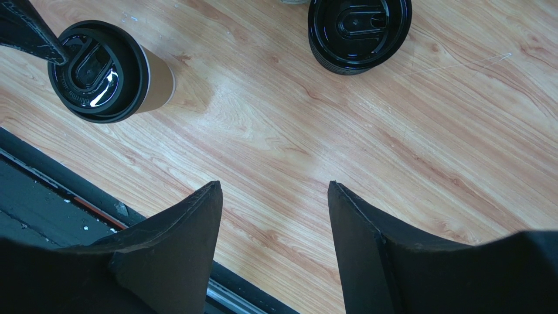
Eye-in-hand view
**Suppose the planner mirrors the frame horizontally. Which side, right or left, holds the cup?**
right

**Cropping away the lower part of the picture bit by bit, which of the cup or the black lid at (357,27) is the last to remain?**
the black lid

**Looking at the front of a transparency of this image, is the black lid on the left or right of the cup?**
right

